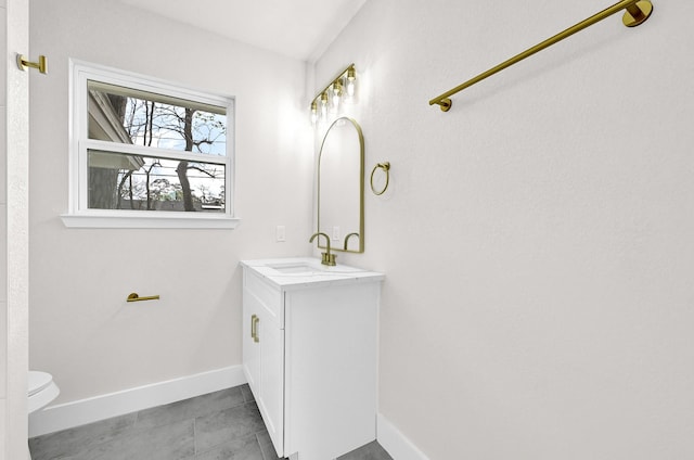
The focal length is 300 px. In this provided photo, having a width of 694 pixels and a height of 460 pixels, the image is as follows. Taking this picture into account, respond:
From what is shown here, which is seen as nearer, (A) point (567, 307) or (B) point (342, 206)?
(A) point (567, 307)

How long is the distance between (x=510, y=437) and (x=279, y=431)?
925 millimetres

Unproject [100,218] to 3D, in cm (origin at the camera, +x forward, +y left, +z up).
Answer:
(166, 139, 6)

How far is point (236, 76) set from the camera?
2.04 meters

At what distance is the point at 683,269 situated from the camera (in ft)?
2.10

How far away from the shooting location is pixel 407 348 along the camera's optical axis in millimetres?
1377

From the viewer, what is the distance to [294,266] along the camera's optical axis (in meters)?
2.04

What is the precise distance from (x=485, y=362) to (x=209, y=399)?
5.66 ft

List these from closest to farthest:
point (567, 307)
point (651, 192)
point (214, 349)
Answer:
point (651, 192), point (567, 307), point (214, 349)

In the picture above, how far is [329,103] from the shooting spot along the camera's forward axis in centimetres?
202

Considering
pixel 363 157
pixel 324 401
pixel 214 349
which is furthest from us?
pixel 214 349

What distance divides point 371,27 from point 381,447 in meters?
2.22

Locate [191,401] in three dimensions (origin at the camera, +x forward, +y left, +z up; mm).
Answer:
(1868, 984, -1087)

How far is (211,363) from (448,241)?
5.82 ft

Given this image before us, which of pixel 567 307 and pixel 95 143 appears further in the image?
pixel 95 143

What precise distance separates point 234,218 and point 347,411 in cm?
136

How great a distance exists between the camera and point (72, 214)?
1597 mm

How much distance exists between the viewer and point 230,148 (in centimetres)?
209

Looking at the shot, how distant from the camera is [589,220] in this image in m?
0.78

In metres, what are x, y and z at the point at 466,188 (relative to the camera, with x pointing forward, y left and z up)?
(1.11, -0.45, 0.16)

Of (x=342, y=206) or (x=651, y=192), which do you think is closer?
(x=651, y=192)

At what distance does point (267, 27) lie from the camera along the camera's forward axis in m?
1.91

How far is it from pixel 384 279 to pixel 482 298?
1.82 feet
